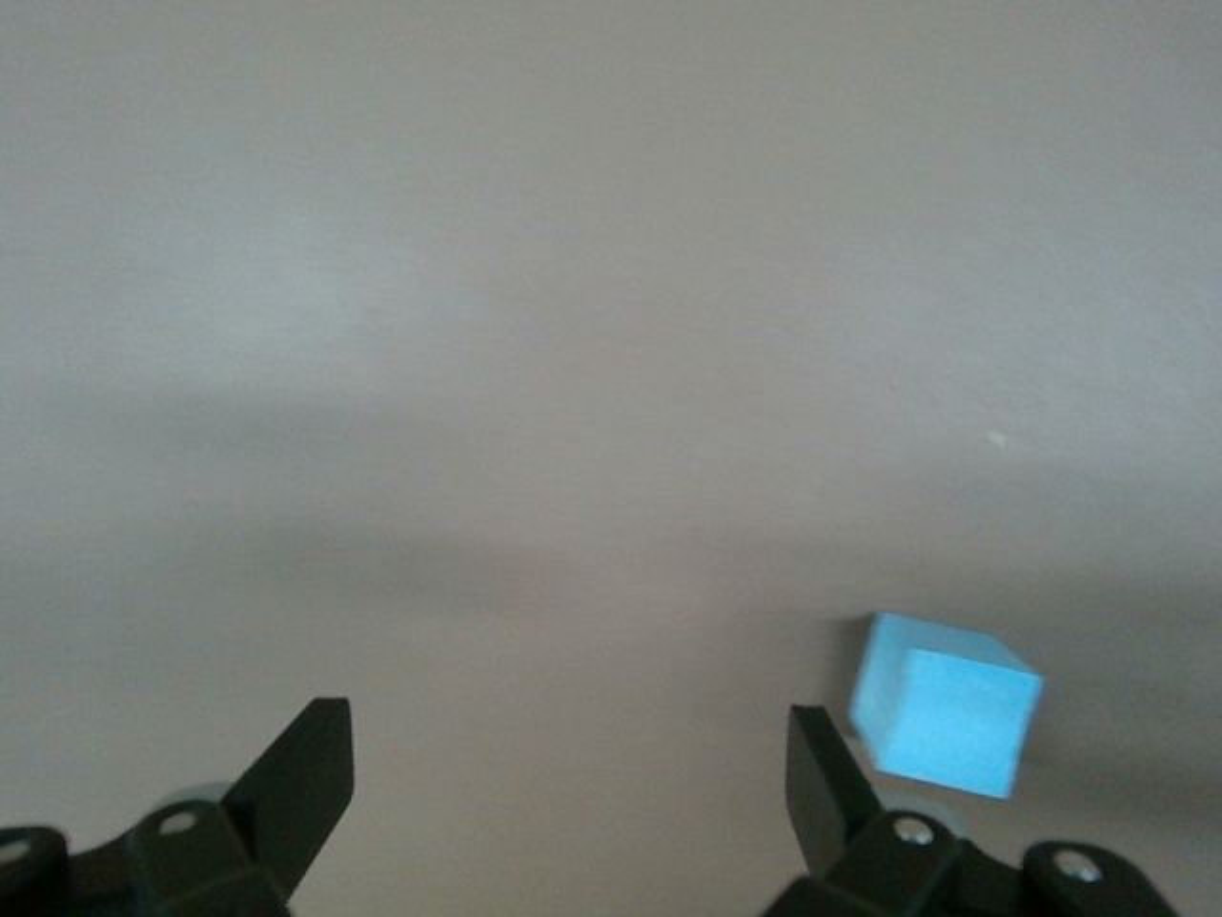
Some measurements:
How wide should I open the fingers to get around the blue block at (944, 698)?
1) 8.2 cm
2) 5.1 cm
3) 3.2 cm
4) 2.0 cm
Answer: 1
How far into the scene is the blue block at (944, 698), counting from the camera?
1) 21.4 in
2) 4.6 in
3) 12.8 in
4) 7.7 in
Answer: 3
